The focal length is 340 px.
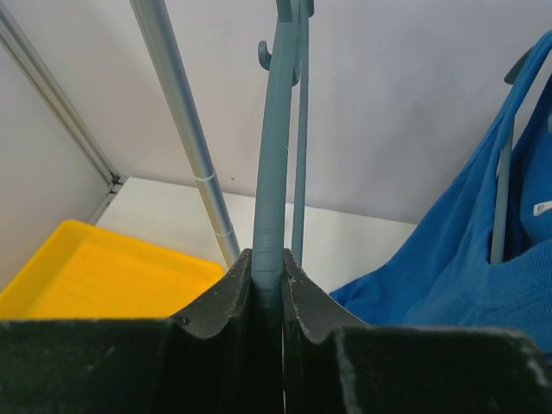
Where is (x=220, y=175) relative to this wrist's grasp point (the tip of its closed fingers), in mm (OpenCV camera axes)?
(-118, -96, 594)

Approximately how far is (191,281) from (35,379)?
637 mm

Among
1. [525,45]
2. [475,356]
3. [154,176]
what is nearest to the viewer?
[475,356]

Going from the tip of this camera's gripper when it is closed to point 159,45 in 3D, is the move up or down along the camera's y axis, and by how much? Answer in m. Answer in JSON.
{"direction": "up", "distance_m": 0.127}

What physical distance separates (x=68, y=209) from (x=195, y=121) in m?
0.640

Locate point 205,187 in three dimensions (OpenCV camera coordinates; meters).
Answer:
(-0.068, -0.022, 0.327)

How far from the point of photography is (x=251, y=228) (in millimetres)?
708

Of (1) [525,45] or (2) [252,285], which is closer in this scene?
(2) [252,285]

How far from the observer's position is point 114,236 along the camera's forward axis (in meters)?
0.659

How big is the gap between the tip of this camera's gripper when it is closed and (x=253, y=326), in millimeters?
49

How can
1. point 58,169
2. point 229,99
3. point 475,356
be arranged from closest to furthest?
point 475,356
point 229,99
point 58,169

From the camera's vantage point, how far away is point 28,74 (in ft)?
2.022

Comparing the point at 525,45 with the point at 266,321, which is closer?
the point at 266,321

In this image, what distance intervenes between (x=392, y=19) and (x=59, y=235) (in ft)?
2.278

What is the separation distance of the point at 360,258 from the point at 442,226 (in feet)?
0.876

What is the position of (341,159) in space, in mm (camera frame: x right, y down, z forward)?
(119, -89, 607)

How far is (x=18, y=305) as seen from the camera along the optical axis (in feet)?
2.020

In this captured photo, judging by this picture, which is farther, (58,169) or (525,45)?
(58,169)

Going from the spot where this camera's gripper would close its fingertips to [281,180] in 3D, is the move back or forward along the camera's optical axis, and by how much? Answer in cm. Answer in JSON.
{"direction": "back", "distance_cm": 2.9}

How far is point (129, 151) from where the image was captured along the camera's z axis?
2.511ft

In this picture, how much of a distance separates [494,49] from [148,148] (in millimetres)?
639

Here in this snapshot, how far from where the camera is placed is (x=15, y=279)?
60.8cm

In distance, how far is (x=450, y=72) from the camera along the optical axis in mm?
435

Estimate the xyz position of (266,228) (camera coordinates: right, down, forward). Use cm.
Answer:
(-0.3, 0.6, 11.4)

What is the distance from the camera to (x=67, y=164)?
737 millimetres

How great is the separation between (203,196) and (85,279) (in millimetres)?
470

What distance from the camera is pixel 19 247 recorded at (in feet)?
2.175
